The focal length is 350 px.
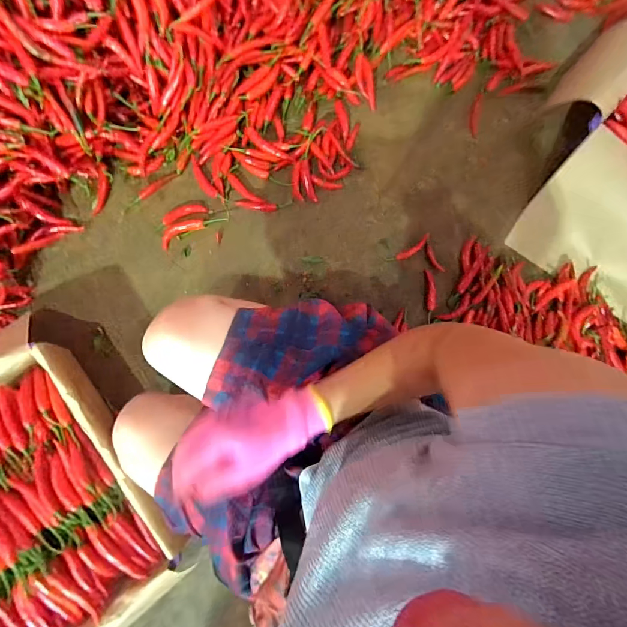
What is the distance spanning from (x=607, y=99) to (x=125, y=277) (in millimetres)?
1133

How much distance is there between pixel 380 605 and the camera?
0.214 metres

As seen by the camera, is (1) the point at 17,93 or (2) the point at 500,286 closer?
(1) the point at 17,93

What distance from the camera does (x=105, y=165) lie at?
76.4cm

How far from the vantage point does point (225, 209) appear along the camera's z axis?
784 mm

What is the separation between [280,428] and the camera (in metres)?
0.371

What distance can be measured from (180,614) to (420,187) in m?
1.061

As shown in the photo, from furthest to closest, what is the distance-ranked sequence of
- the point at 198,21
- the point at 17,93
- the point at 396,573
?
the point at 198,21 → the point at 17,93 → the point at 396,573

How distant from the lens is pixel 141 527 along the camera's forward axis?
24.86 inches

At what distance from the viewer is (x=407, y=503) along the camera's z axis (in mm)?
231

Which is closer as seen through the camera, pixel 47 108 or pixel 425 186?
pixel 47 108

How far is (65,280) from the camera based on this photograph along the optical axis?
30.43 inches

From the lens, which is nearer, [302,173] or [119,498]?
[119,498]

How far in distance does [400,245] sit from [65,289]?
0.773 m

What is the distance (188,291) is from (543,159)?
905 millimetres

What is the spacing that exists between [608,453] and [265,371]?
0.366 metres

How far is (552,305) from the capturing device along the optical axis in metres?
0.817

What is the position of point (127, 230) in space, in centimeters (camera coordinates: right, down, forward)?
(-43.3, -19.5, 78.6)

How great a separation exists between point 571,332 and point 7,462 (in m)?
1.141

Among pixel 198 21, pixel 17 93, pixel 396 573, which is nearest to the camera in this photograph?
pixel 396 573

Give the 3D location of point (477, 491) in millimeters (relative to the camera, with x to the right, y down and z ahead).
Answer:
(87, 94, 194)

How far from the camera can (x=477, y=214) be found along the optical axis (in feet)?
2.864

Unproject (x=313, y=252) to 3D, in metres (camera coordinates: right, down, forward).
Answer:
(-0.002, -0.147, 0.816)
